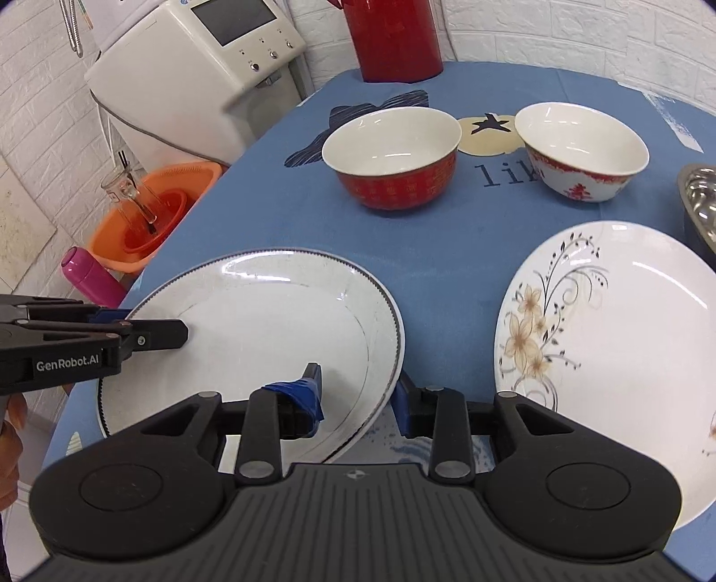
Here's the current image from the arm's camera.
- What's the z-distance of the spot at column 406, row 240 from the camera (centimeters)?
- Approx. 24.3 centimeters.
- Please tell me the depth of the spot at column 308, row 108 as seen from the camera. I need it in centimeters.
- Approx. 46.4 centimeters.
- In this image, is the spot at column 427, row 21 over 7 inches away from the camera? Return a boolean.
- True
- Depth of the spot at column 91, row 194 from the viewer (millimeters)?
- Approx. 653 millimeters.
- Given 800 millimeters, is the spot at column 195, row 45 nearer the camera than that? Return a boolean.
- True
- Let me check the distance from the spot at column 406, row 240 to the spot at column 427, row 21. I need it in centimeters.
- Approx. 40.8 centimeters.
